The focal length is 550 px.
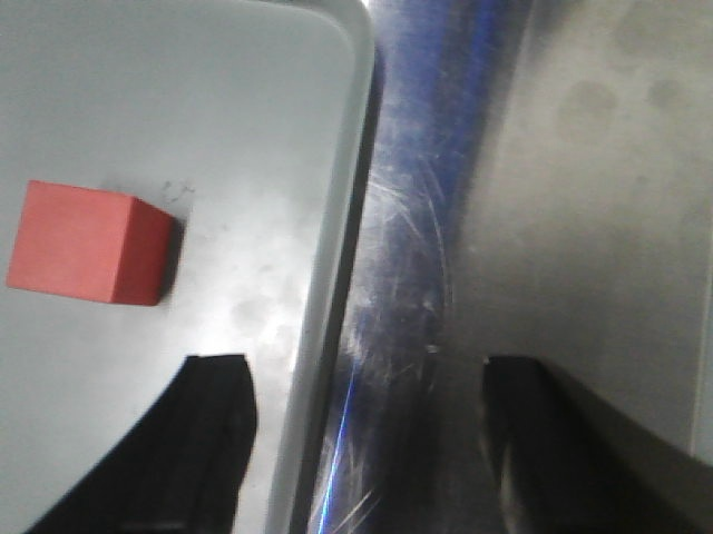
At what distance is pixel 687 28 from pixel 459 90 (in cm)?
9.1

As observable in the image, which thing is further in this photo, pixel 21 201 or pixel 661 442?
pixel 21 201

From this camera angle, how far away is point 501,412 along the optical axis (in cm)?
12.1

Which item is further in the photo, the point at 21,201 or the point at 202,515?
the point at 21,201

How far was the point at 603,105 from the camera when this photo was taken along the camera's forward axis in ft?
0.700

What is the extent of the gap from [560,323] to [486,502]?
0.069 metres

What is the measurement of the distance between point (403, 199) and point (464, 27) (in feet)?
0.245

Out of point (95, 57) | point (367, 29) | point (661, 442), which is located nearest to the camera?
point (661, 442)

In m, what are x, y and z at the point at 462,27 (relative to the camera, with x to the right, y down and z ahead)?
(0.043, -0.089, 0.223)

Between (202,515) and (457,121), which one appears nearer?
(202,515)

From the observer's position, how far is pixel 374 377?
0.677ft

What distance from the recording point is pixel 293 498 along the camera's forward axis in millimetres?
191

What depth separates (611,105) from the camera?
0.213 metres

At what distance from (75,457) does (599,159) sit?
224 mm

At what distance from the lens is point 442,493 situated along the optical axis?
0.649 ft

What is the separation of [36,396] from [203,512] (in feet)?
0.485

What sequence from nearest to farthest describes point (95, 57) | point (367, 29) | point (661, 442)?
point (661, 442), point (367, 29), point (95, 57)

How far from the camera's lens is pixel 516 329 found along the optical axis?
20.5 centimetres

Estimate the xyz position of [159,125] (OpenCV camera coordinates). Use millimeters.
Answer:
(-77, -49, 219)

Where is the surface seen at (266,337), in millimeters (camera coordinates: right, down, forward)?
(-33, 33, 205)

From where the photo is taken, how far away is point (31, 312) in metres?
0.212

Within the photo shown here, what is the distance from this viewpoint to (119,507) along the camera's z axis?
0.075 metres

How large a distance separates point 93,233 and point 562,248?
6.45 inches
